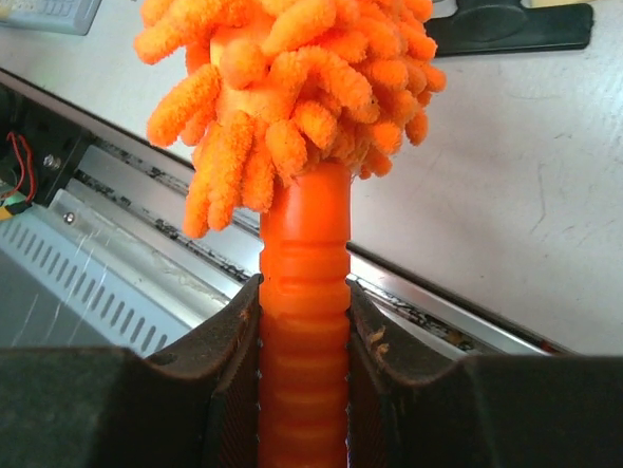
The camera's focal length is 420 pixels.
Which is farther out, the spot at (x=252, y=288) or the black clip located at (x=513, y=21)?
the black clip located at (x=513, y=21)
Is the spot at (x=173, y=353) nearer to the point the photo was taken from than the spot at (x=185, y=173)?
yes
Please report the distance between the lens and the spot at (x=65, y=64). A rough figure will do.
roughly 14 inches
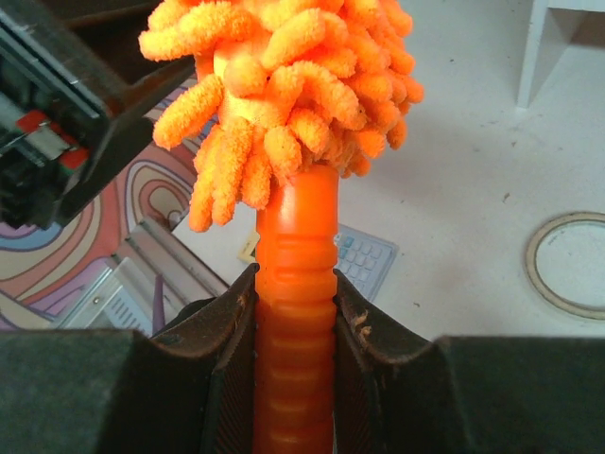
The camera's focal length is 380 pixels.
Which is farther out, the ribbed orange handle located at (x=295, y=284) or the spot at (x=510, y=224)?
the spot at (x=510, y=224)
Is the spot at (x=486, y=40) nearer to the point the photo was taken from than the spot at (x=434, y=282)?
no
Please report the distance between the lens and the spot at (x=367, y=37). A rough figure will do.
roughly 4 inches
